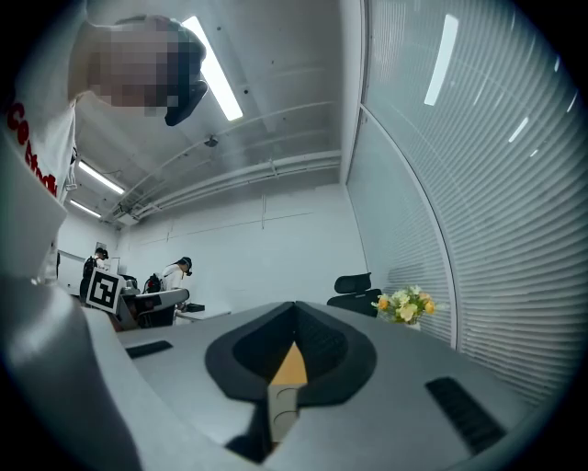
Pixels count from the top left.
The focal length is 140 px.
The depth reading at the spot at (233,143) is two hundred thirty-eight centimetres.
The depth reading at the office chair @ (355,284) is one hundred three centimetres.
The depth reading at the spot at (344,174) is one hundred seventy-seven centimetres.
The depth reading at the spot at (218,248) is two hundred twenty centimetres.
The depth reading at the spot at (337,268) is one hundred seventy-five centimetres.
